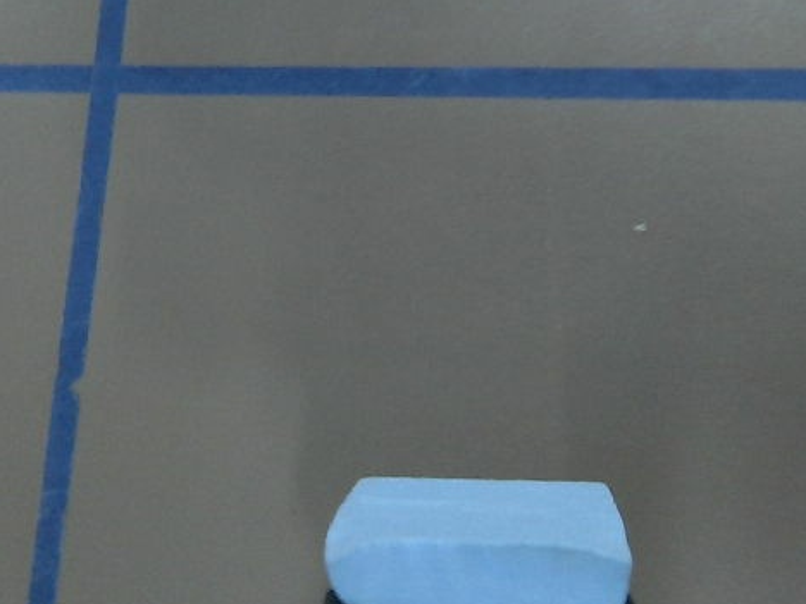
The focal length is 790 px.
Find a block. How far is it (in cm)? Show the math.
Position in the image: (415, 546)
Edge pixels: (326, 547), (627, 547)
Apparent size = 627 - 326 = 301 px
Physical size ≈ 5.7 cm
Depth = focal length * physical size / apparent size = 790 * 5.7 / 301 = 15.0 cm
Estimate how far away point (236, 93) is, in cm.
29.0
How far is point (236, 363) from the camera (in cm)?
27.6
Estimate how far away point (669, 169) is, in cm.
26.1
